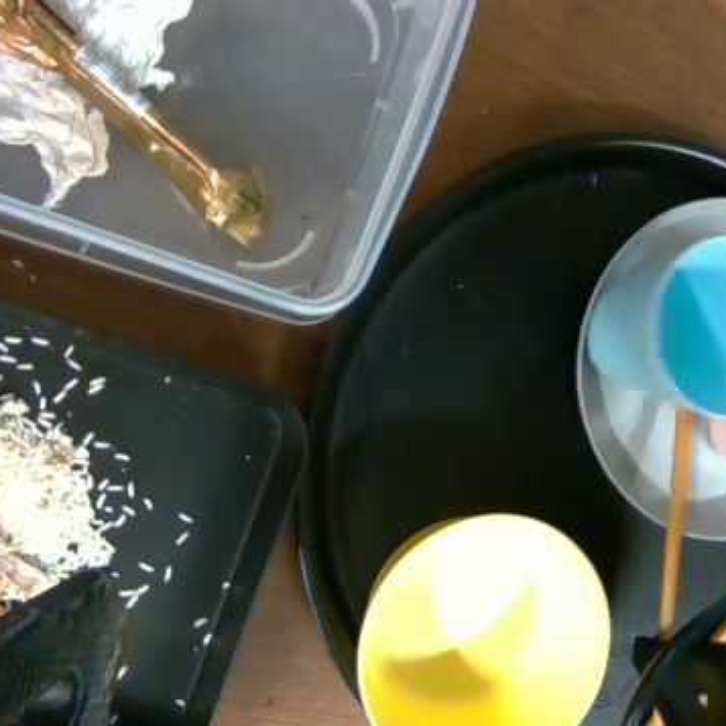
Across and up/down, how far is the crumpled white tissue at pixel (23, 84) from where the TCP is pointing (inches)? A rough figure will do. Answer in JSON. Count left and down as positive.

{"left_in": 7, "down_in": -2}

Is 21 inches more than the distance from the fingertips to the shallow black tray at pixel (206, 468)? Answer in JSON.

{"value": true}

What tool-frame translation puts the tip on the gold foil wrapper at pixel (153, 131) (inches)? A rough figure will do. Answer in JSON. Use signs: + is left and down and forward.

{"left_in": 5, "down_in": -2, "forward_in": 8}

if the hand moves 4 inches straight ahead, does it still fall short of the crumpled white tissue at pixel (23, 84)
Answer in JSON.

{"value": true}

